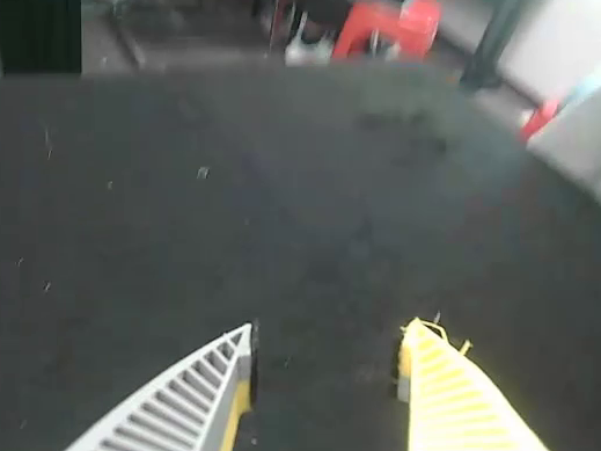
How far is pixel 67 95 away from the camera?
37.9 cm

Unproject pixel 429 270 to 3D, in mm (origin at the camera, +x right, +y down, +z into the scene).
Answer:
(85, 30, 352)

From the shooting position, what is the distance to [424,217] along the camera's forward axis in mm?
386

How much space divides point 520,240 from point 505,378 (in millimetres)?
123

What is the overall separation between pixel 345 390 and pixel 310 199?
0.14 m

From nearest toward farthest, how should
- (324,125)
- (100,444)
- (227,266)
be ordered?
(100,444), (227,266), (324,125)

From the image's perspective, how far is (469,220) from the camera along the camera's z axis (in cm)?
39.8

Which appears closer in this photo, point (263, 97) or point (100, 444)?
point (100, 444)

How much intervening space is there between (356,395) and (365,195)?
15.3 centimetres

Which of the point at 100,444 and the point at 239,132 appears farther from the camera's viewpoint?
the point at 239,132

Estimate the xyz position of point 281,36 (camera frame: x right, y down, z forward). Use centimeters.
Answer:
(-6.3, -64.2, 176.2)

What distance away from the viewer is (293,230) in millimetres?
345

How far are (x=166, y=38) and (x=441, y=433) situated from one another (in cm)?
176.7

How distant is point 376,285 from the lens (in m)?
0.33

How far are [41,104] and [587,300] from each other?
405mm

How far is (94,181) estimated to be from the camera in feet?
1.08

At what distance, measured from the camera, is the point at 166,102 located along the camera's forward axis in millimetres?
400

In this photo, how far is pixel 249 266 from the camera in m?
0.32

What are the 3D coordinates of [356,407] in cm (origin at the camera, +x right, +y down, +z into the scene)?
(2.8, 9.3, 27.7)

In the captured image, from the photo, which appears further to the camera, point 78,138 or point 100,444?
point 78,138

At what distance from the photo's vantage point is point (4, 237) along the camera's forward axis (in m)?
0.29

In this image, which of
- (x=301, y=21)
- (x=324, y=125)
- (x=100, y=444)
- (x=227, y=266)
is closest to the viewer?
(x=100, y=444)

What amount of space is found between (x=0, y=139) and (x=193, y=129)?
0.417 feet
